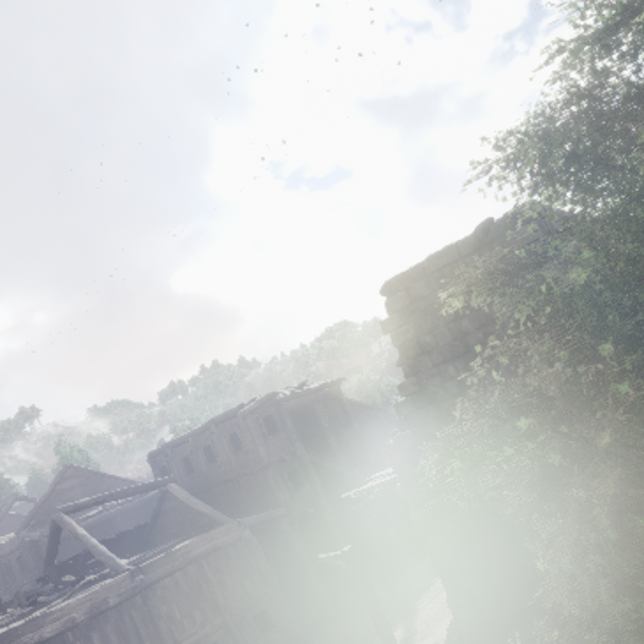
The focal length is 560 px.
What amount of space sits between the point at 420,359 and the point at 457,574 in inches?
229

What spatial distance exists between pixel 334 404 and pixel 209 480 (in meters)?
8.79

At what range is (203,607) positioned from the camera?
20.5 metres

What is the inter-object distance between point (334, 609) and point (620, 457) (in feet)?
75.3

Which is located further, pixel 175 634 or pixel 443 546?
pixel 175 634

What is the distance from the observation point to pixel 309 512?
1009 inches

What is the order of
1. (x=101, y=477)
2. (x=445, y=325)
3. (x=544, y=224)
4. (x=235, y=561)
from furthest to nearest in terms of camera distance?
(x=101, y=477)
(x=235, y=561)
(x=445, y=325)
(x=544, y=224)

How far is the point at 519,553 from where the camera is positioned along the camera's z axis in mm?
15968

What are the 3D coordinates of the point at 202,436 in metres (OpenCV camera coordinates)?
(-5.94, 5.97, 28.54)

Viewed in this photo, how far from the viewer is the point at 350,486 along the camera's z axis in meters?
28.4

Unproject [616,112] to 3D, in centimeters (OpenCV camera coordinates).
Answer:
(337, -233, 652)

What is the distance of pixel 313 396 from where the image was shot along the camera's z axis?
96.7 feet

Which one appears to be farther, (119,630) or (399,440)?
(119,630)

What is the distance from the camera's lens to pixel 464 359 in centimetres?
1328

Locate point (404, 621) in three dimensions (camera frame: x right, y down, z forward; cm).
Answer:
(315, 1146, 1986)

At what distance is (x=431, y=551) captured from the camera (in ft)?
46.9

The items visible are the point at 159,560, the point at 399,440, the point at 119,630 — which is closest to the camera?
the point at 399,440

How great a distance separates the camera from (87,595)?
60.6 feet

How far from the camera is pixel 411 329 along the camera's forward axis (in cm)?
1397

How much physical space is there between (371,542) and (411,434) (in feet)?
52.9

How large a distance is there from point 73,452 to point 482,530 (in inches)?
1969

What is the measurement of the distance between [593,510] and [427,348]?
32.6 feet

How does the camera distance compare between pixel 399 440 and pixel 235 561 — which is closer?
pixel 399 440
